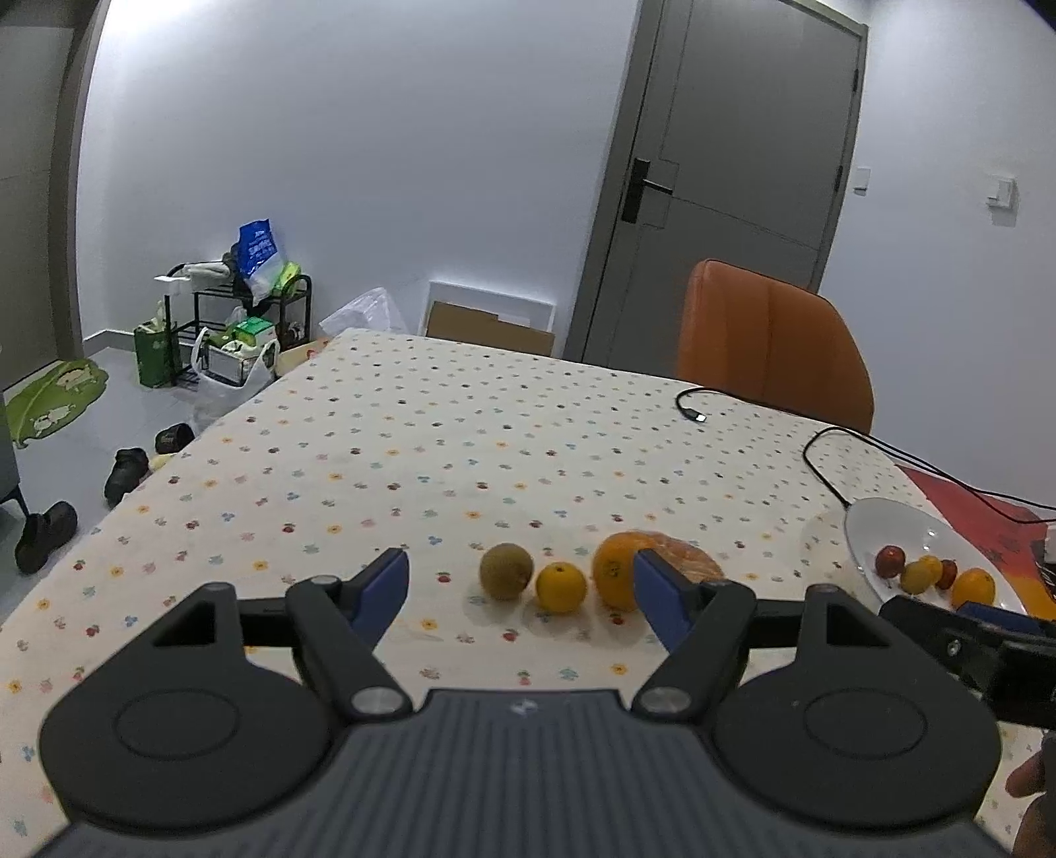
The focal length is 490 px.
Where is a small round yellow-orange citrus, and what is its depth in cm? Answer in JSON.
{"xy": [560, 586], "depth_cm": 22.6}
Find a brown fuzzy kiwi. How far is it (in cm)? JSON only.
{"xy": [506, 571], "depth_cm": 22.7}
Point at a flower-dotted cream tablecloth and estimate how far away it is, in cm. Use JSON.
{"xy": [409, 448], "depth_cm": 34.0}
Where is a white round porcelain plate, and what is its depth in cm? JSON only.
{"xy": [878, 522], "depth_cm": 31.5}
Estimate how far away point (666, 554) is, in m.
0.254
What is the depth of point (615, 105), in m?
1.372
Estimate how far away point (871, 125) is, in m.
1.155
